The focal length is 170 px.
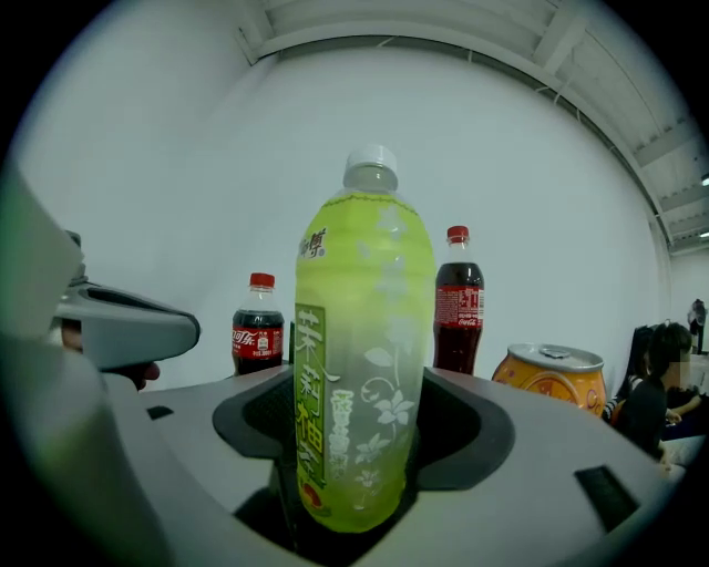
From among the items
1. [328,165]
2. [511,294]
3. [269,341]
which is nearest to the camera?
[269,341]

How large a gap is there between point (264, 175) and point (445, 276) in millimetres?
581

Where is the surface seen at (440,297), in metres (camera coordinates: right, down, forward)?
(0.101, 0.016, 0.189)

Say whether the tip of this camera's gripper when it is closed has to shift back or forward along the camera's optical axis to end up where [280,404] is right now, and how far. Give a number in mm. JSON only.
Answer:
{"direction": "back", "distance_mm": 36}

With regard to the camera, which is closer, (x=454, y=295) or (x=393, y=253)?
(x=393, y=253)

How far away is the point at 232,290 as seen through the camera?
413 millimetres

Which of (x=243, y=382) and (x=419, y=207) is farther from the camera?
(x=419, y=207)

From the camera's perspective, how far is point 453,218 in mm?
371

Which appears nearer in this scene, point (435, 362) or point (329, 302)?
point (329, 302)

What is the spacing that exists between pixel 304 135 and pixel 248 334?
62.9cm

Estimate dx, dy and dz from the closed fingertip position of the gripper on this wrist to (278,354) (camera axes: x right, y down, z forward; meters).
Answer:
(-0.085, 0.031, 0.072)

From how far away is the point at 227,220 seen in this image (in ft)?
1.429

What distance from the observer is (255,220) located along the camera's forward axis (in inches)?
16.75

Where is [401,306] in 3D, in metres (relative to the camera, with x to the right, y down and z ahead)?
(0.018, 0.009, 0.065)

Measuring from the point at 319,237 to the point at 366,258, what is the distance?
0.024 m

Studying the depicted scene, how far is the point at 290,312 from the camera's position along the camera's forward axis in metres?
0.393

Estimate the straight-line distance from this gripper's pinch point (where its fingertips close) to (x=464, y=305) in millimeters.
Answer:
142

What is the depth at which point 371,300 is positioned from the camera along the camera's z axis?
6.2 centimetres

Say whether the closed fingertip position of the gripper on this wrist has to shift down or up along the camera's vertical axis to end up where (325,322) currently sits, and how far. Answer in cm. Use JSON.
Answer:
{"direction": "up", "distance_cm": 3.8}

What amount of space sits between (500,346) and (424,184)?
45.7cm

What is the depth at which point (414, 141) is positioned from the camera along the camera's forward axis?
40.3 cm

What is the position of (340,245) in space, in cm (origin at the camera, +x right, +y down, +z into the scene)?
(-0.6, -1.5, 6.4)

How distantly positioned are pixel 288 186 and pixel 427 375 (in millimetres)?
534

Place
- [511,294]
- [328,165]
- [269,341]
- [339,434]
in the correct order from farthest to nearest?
[328,165]
[511,294]
[269,341]
[339,434]

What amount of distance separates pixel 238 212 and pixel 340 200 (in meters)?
0.542

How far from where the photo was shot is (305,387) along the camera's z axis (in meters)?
0.069

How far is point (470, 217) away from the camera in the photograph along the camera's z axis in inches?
14.45
